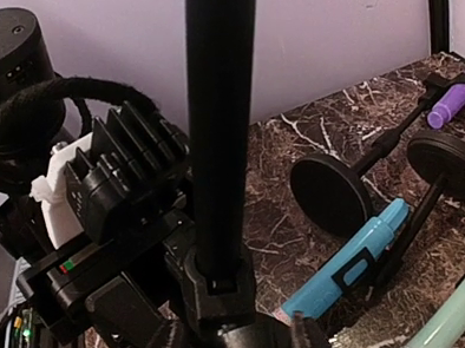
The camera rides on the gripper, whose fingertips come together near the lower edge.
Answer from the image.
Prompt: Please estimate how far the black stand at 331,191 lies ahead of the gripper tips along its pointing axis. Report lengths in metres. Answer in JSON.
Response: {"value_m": 0.289}

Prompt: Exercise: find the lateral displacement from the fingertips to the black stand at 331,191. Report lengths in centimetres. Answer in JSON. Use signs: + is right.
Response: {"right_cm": 9.8}

